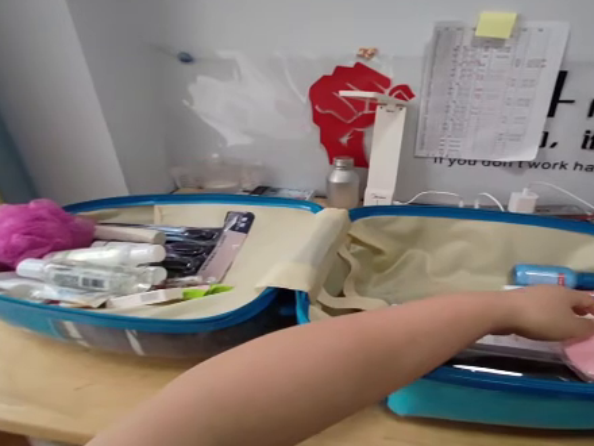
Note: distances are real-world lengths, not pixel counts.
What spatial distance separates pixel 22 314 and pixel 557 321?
0.48m

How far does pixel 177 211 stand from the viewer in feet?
2.25

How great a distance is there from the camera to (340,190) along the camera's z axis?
81.4 cm

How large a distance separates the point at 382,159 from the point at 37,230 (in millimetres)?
536

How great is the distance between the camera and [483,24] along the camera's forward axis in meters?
0.60

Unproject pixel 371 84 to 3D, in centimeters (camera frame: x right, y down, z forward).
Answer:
(13.2, -32.7, 71.7)

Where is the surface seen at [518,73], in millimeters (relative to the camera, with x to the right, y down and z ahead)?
(365, -328, 635)

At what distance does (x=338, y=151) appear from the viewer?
2.714 ft

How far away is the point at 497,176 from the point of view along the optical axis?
78.1 centimetres

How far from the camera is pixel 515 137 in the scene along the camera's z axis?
71.0 cm

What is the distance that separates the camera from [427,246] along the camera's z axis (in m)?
0.58

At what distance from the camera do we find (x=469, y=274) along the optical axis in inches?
22.02

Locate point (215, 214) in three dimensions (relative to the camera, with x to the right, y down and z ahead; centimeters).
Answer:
(-11.8, -2.1, 66.8)

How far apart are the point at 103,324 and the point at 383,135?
56.8 cm

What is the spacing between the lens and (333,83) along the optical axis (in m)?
0.75

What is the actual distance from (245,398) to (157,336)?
22.9 centimetres

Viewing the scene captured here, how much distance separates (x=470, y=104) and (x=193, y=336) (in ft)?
2.09

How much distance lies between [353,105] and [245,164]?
292 mm
